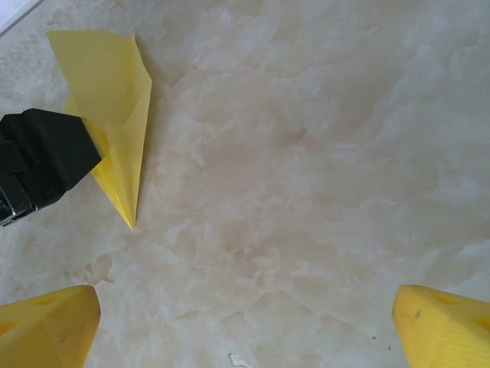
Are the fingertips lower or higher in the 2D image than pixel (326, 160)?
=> lower
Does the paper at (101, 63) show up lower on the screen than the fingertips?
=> no
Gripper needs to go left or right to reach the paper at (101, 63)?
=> left
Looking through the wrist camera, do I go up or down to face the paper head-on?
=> up
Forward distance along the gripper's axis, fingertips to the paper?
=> 10.3 inches
